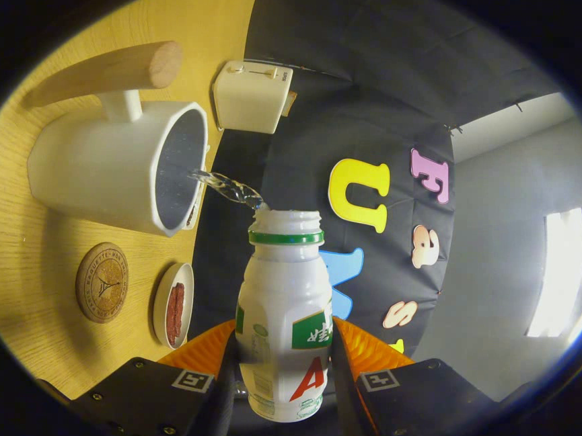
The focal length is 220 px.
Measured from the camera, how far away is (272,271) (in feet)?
0.32

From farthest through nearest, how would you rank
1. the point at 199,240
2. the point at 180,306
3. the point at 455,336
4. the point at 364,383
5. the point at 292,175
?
1. the point at 455,336
2. the point at 292,175
3. the point at 199,240
4. the point at 180,306
5. the point at 364,383

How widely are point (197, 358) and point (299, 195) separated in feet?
2.42

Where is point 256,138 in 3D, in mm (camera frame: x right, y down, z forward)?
(-126, -345, 770)

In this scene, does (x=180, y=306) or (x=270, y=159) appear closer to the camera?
(x=180, y=306)

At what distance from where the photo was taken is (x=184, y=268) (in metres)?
0.39

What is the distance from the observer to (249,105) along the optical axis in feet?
1.36

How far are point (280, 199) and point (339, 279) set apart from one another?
16.06 inches

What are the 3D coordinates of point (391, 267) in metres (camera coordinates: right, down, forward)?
(0.436, 0.235, 0.858)

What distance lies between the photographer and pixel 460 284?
1.17m

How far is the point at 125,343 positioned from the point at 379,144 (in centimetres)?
112.7

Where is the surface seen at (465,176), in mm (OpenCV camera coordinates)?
(1512, -453, 1437)

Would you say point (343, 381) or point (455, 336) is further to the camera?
point (455, 336)

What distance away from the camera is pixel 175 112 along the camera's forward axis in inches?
2.97

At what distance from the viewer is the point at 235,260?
0.71 meters

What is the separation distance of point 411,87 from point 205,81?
1102 millimetres

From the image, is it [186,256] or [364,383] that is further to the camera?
[186,256]

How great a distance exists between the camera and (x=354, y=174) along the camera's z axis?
0.86 meters

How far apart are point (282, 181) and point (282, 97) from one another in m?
0.41

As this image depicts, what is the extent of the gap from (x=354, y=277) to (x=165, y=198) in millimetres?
815

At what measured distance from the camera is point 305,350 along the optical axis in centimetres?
9.1

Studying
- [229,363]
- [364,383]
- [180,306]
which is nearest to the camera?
[364,383]

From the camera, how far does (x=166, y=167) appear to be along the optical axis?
0.383 feet
